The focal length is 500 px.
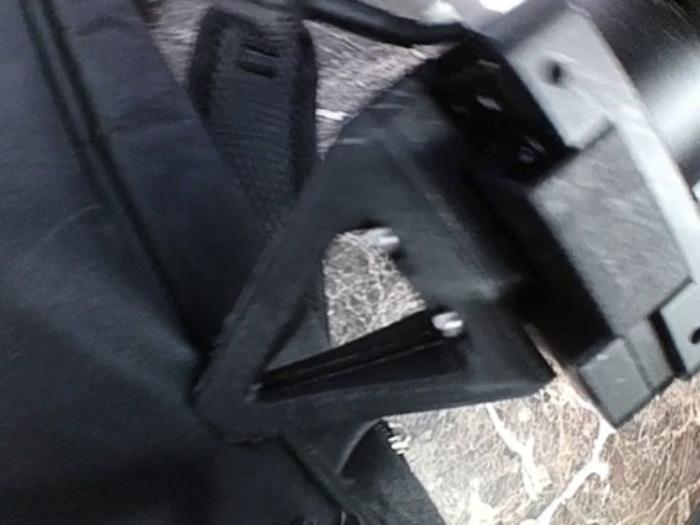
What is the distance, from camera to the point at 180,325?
127 millimetres

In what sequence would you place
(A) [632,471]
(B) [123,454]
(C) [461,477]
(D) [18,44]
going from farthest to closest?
1. (A) [632,471]
2. (C) [461,477]
3. (D) [18,44]
4. (B) [123,454]

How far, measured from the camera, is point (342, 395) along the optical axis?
107 mm

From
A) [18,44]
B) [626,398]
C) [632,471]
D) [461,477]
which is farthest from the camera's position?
[632,471]

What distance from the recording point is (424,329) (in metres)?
0.111

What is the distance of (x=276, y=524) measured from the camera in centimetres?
11.9

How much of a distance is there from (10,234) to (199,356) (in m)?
0.063

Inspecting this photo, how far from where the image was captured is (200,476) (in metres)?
0.116

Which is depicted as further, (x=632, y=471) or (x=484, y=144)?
(x=632, y=471)

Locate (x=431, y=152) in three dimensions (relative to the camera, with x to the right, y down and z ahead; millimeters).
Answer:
(14, -18, 82)

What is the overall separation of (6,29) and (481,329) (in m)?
0.170

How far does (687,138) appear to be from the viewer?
79 mm

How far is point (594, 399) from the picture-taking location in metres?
0.072

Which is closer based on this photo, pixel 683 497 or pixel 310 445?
pixel 310 445

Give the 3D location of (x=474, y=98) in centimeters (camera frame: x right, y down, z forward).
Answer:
(1.9, -2.5, 7.3)

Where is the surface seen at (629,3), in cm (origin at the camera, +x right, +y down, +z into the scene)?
(5.5, -5.0, 7.8)

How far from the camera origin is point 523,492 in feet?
0.767

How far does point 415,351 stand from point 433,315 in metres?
0.015

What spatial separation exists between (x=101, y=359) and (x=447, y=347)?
0.278ft

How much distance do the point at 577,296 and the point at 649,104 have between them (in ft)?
0.124

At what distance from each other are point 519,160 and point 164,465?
10.6 cm

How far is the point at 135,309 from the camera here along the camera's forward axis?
0.405 ft
